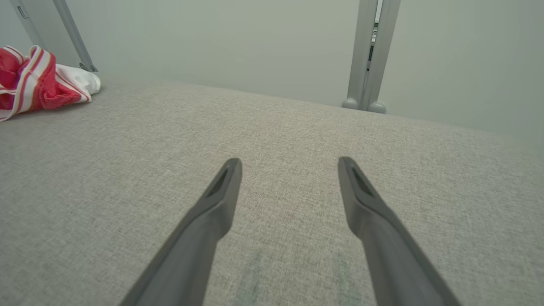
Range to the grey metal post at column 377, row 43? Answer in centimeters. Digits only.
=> 49.3
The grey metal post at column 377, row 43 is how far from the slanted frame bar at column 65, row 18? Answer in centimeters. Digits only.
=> 100.9
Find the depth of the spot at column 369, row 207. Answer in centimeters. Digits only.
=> 7.7
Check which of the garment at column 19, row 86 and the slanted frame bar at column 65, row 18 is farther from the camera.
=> slanted frame bar
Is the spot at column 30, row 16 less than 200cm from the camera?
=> yes
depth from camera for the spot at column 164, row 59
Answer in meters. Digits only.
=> 0.752
